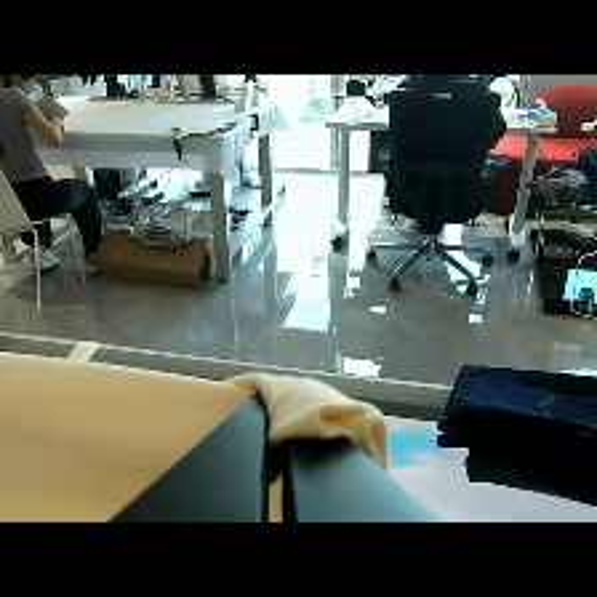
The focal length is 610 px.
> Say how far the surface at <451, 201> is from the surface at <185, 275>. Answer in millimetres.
about 1496 mm
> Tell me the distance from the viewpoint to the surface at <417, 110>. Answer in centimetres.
about 287.7 cm
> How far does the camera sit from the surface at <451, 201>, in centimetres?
about 307.4 cm
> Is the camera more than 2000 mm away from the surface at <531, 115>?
yep
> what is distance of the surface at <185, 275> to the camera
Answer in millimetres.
about 3507 mm
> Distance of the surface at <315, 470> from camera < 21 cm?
yep
